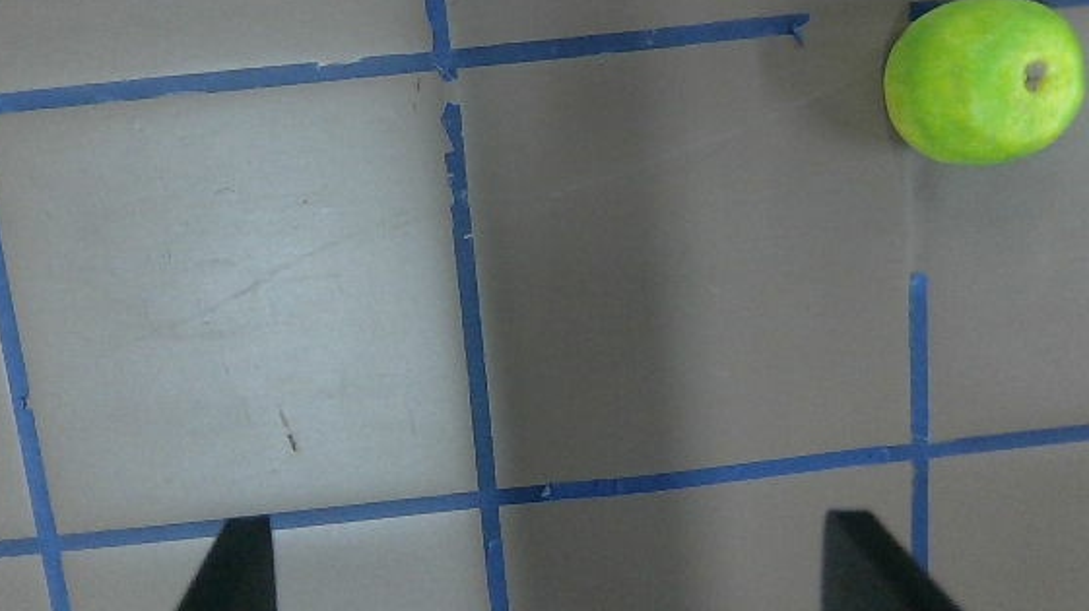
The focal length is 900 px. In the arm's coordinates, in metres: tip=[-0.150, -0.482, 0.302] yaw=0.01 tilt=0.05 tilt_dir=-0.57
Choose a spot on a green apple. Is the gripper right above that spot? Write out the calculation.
Green apple: at (983, 82)
Spot straight below the gripper: (476, 238)
Gap right in the picture ~ 0.226 m
Gap up in the picture ~ 0.076 m
Picture right, in the arm's axes = (cos(yaw), sin(yaw)) = (cos(0.01), sin(0.01)) = (1.000, 0.010)
Picture up, in the arm's axes = (-sin(yaw), cos(yaw)) = (-0.010, 1.000)
Move = gap right * picture right + gap up * picture up = 0.226 * (1.000, 0.010) + 0.076 * (-0.010, 1.000) = (0.225, 0.078) m
Goal = tip + move = (-0.150, -0.482) + (0.225, 0.078) = (0.075, -0.404) m
Distance to move = sqrt(0.225**2 + 0.078**2) = 0.238 m
Lined up (within 0.02 m)? 0.238 >= 0.02, so no
